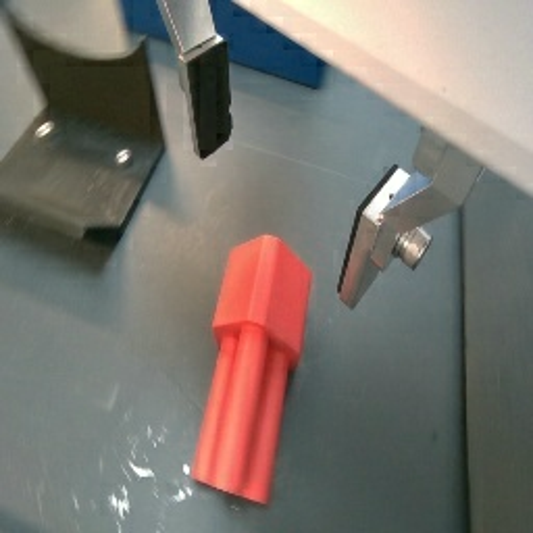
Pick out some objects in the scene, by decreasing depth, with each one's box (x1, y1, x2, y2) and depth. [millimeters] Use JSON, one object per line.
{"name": "blue plastic box", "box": [121, 0, 325, 87], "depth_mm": 321}
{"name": "black metal bracket", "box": [0, 12, 164, 242], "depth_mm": 264}
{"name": "red plastic part", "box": [192, 235, 312, 504], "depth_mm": 169}

